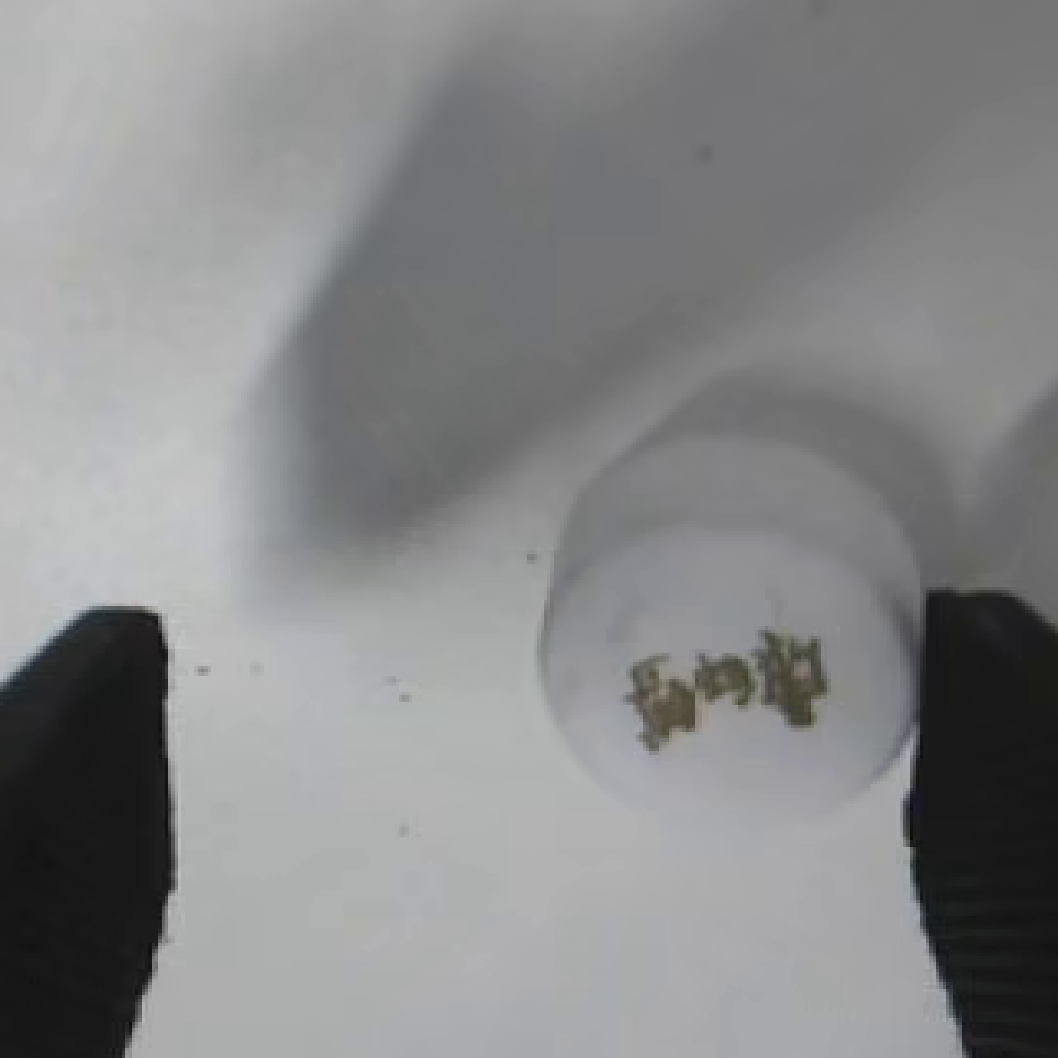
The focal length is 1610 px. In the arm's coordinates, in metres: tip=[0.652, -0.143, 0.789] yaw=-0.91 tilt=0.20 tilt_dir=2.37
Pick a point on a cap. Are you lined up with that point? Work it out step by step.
Cap: at (736, 641)
Where the gripper would land: (547, 716)
Gap right in the image ≈ 0.014 m
Gap up in the image ≈ 0.015 m
Image right, in the arm's axes = (cos(yaw), sin(yaw)) = (cos(-0.91), sin(-0.91)) = (0.614, -0.790)
Image up, in the arm's axes = (-sin(yaw), cos(yaw)) = (0.790, 0.614)
Move = gap right × image right + gap up × image up = 0.014 × (0.614, -0.790) + 0.015 × (0.790, 0.614) = (0.020, -0.002) m
Goal = tip + move = (0.652, -0.143) + (0.020, -0.002) = (0.672, -0.145) m
Distance to move = √(0.020² + (-0.002)²) = 0.02010 m
Lined up (within 0.02 m)? 0.02010 ≥ 0.02, so no
